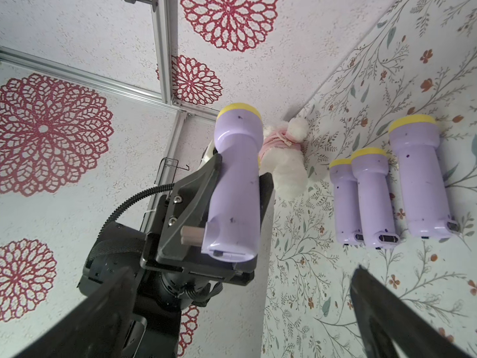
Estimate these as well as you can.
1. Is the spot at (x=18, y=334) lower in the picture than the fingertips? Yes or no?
yes
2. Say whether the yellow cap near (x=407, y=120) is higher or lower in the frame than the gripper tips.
higher
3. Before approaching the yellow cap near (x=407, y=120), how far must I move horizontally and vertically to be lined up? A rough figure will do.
right 7 inches, then up 0 inches
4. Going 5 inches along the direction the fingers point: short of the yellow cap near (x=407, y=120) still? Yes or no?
yes
